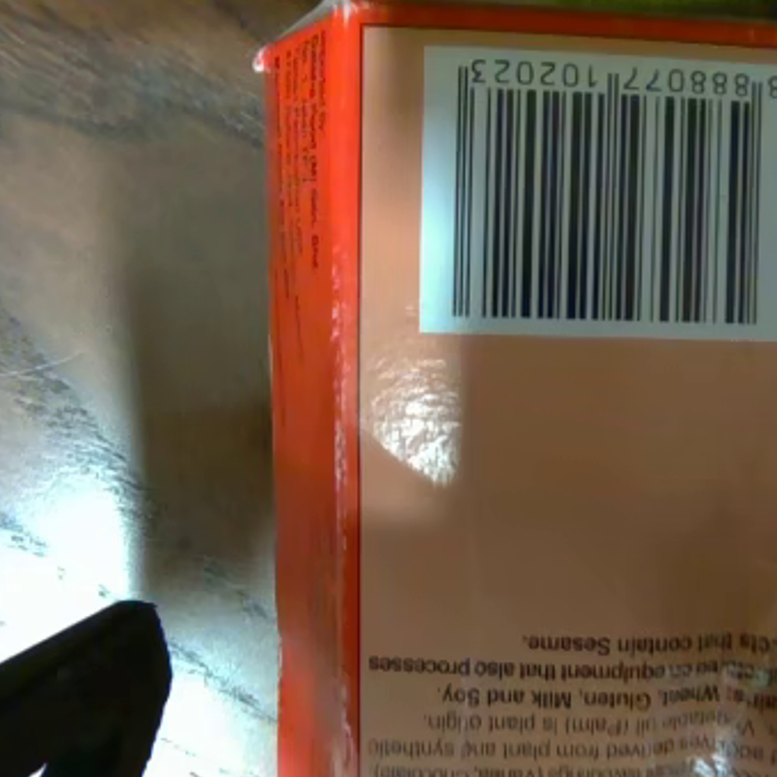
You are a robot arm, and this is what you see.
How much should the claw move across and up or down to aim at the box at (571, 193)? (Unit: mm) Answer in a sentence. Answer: Lining the jaws up with the box requires a translation of 8 mm to the right and 57 mm up.
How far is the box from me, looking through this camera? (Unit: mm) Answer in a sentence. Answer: The box lies at roughly 73 mm from the camera.
